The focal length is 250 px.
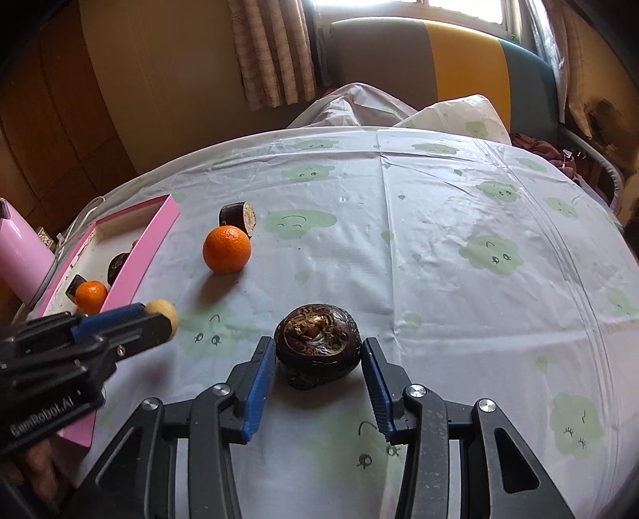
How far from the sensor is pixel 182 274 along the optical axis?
20.3 cm

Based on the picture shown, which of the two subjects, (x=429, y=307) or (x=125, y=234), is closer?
(x=429, y=307)

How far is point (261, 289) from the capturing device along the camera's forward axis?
17.7 cm

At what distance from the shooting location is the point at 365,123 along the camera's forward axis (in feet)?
1.96

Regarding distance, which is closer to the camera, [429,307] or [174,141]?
[429,307]

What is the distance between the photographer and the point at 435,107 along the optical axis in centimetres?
42.2

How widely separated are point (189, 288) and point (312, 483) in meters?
0.17

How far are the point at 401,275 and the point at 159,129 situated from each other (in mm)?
1655

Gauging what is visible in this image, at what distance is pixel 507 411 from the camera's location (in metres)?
0.09

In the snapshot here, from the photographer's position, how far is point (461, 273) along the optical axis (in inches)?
6.24

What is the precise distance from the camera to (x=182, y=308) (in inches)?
6.95

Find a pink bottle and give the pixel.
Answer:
[20, 260]

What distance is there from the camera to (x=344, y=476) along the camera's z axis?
9.1cm

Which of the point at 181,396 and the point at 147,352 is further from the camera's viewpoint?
the point at 147,352

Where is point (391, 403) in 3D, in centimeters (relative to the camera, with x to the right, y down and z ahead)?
(2.5, 4.2, 7.2)

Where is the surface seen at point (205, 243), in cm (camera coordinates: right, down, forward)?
(-8.8, -2.8, 17.7)

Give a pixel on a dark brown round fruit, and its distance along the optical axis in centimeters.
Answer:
(316, 345), 11.5 centimeters

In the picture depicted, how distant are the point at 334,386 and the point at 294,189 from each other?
212 mm

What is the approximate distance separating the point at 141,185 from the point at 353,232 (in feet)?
1.46
